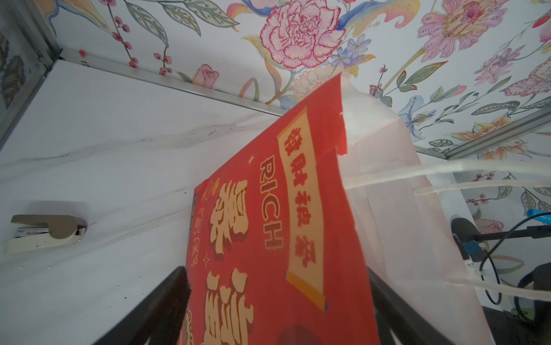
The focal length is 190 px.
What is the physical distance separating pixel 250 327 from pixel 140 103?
1.306ft

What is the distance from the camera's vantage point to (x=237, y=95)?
1.560 ft

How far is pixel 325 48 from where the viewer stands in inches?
15.46

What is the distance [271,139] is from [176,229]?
253 millimetres

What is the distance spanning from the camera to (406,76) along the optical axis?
18.44 inches

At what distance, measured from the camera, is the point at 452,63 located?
0.443 meters

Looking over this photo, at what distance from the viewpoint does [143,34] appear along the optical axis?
13.74 inches

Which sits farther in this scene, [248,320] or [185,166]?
[185,166]

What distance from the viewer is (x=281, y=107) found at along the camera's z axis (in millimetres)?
515

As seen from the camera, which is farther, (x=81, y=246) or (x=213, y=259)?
(x=81, y=246)

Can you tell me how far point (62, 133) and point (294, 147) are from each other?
38.6 cm

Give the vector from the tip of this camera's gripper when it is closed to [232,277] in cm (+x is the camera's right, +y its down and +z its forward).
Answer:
(-2.6, 1.6, 3.0)

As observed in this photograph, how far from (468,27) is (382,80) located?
0.159 m

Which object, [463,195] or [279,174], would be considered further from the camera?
[463,195]

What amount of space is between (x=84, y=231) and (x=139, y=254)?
0.243 ft

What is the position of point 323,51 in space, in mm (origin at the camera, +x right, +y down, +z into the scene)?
(105, -225, 398)

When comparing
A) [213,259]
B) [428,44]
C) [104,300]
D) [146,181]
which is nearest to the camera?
[213,259]

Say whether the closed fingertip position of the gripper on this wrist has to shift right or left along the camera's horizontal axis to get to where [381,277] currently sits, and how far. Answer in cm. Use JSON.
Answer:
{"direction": "right", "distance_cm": 11.6}

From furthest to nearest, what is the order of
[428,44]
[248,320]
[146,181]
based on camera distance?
1. [428,44]
2. [146,181]
3. [248,320]

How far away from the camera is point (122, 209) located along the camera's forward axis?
0.941ft

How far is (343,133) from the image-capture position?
83 millimetres

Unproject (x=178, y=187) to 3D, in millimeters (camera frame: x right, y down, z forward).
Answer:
(-160, 29, 327)

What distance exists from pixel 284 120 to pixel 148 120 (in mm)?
334

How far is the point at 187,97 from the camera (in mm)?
401

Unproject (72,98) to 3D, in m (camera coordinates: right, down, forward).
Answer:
(-0.333, -0.108, 0.320)

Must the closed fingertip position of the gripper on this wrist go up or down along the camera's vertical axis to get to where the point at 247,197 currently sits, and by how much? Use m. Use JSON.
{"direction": "up", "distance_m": 0.032}

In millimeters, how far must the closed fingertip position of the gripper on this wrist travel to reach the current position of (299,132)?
71
